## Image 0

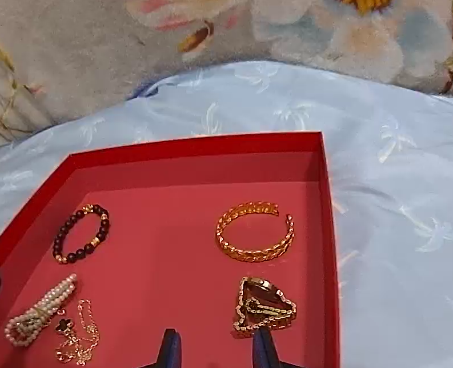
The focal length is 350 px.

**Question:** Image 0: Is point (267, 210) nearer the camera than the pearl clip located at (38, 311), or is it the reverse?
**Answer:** Going with the pearl clip located at (38, 311).

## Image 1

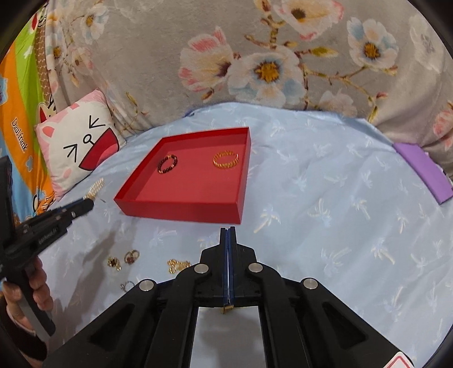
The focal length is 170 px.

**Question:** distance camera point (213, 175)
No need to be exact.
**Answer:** Around 36 centimetres.

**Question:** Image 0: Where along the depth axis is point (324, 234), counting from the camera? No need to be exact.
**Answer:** 22 centimetres.

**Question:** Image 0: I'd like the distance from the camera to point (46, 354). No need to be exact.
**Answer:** Roughly 19 centimetres.

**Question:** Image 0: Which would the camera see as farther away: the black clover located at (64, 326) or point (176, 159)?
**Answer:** That would be point (176, 159).

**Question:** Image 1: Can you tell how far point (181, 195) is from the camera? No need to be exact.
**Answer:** Estimated at 34 centimetres.

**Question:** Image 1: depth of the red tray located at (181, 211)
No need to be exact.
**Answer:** About 26 centimetres.

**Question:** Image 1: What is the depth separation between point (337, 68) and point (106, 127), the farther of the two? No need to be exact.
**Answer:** It's 22 centimetres farther away.

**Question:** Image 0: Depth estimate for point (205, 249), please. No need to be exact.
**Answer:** 26 centimetres or so.

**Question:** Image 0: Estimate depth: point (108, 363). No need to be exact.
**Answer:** Approximately 19 centimetres.

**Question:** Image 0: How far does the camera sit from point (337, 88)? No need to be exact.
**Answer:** About 35 centimetres from the camera.

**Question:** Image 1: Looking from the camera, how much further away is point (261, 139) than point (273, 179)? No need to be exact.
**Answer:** 8 centimetres farther.

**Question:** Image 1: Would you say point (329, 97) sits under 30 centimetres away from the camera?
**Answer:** no

